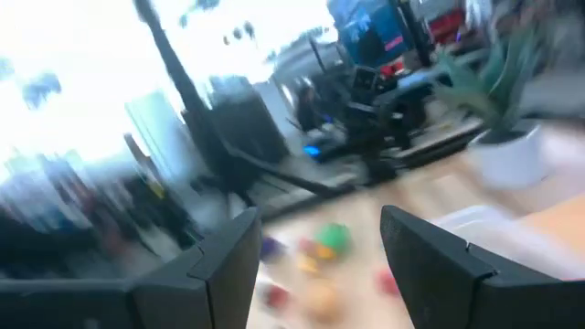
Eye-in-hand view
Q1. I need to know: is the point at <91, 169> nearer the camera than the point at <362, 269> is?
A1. no

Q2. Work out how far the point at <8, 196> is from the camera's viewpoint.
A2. approximately 2.70 m

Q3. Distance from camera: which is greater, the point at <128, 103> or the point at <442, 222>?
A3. the point at <128, 103>

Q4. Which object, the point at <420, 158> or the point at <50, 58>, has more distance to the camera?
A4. the point at <50, 58>

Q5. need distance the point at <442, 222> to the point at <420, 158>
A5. approximately 0.38 m

